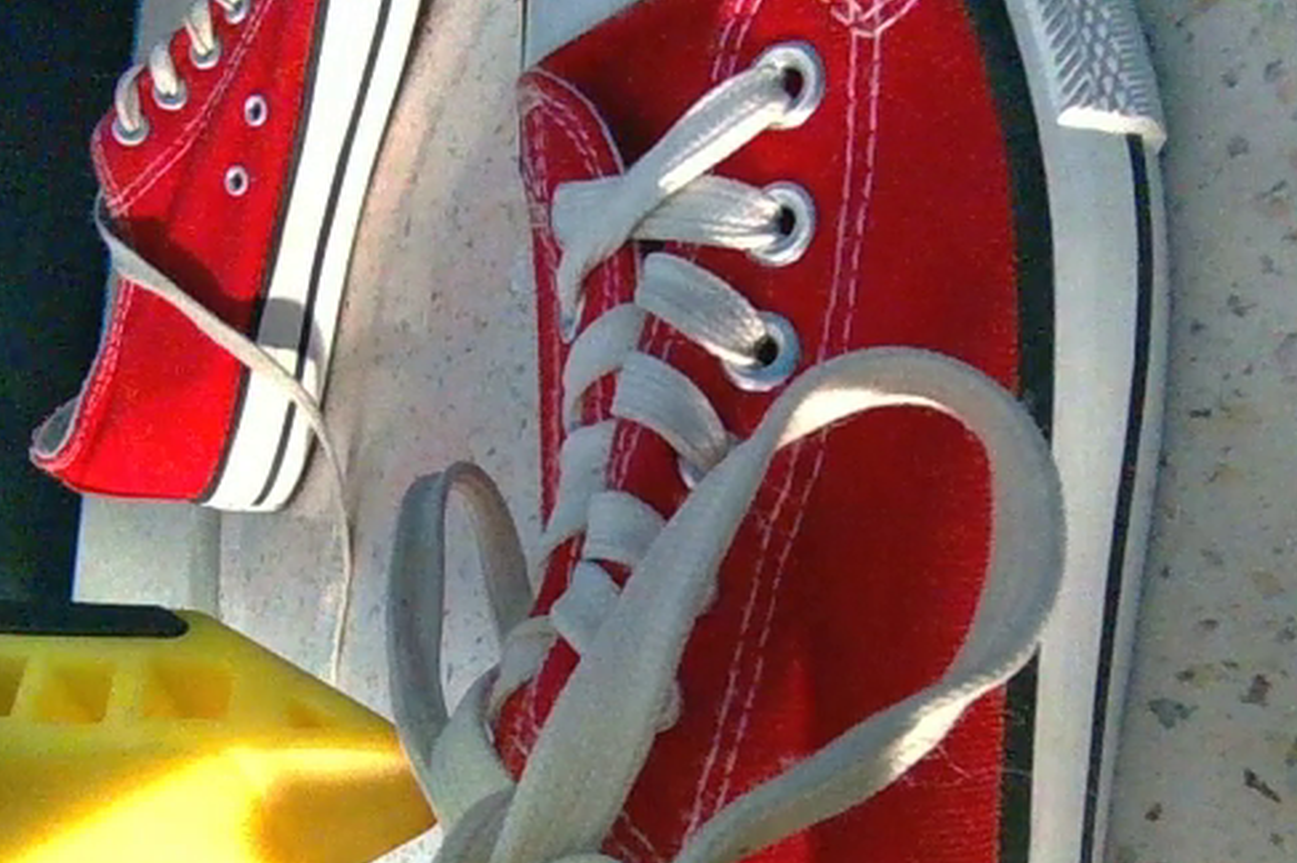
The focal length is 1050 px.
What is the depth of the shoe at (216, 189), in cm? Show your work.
Actual size ≈ 7.2 cm
Edges: (95, 159), (356, 224)
Apparent size = sqrt((356 - 95)^2 + (224 - 159)^2) = 269 px
Distance = focal length * actual size / apparent size = 1050 * 7.2 / 269 = 28.1 cm
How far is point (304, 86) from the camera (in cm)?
27.9
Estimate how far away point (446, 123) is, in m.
0.27
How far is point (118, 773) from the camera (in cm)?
11.9
